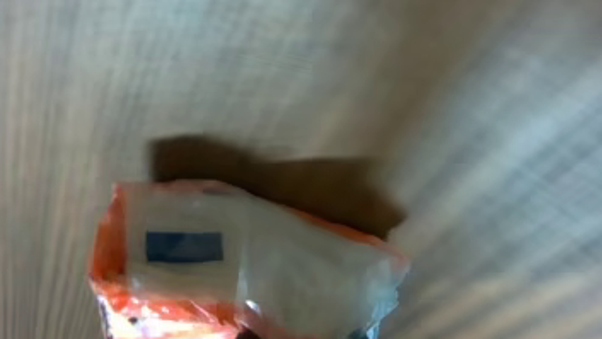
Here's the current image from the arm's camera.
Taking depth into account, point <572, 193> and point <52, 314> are 14 cm apart.
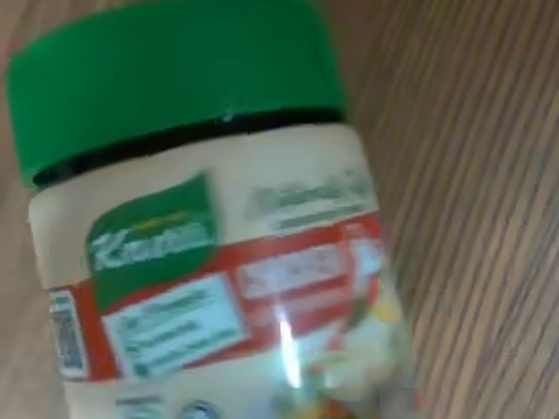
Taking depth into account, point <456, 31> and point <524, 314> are 7 cm apart.
